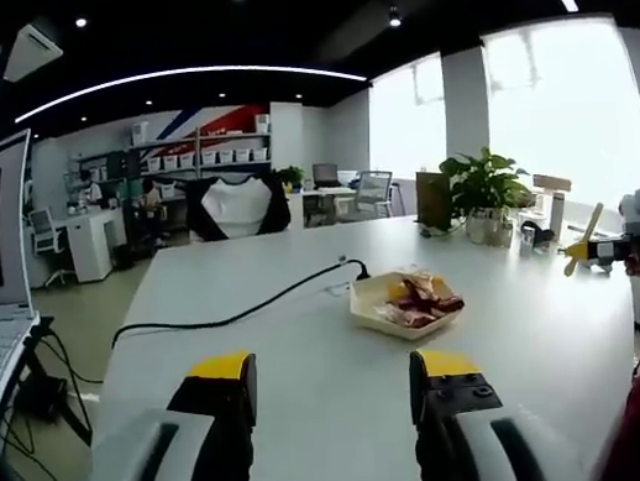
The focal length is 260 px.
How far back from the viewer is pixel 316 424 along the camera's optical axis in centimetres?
22.8

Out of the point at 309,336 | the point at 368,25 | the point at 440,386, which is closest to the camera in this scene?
the point at 440,386

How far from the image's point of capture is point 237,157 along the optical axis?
14.446 ft

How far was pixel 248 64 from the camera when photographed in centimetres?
285.2

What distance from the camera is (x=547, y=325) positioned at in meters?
0.319

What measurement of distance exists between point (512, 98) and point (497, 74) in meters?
0.319

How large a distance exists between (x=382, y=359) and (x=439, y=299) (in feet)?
0.547

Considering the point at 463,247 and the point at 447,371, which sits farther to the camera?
the point at 463,247

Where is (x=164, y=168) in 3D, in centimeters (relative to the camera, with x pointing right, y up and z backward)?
(-280.2, 127.2, -395.2)

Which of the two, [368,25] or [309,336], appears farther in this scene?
[368,25]

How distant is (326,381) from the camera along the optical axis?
0.295 metres

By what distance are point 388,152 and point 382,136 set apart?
1.033ft

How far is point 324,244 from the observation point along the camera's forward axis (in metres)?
0.895

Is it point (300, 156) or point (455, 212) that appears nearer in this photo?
point (455, 212)

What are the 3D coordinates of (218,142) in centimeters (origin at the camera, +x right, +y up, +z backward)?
(-190.6, 179.4, -432.2)

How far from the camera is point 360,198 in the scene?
114.85 inches

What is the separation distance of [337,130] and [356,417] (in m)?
5.225

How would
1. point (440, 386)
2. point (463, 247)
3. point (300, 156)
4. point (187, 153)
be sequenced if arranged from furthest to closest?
1. point (300, 156)
2. point (187, 153)
3. point (463, 247)
4. point (440, 386)

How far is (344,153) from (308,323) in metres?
4.722

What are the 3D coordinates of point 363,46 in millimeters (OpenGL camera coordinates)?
(550, 2622, -2763)

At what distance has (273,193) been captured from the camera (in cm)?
115.9

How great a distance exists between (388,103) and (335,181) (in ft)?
5.115

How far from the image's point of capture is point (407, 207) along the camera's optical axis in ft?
11.103
